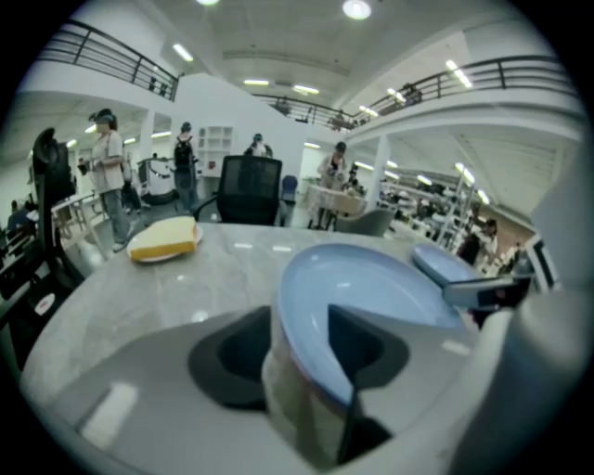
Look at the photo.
Relative to the camera, the surface at (250, 131) sits at a depth of 2.92 m.
Taking depth into account, the surface at (225, 188) and the surface at (339, 179) are 1.78 m apart.
The depth of the surface at (413, 150) is 3.04 m.
By my estimate, the surface at (215, 241) is 0.26 m from the camera.
From the viewpoint of this photo, the surface at (339, 179) is 2.12 m away.
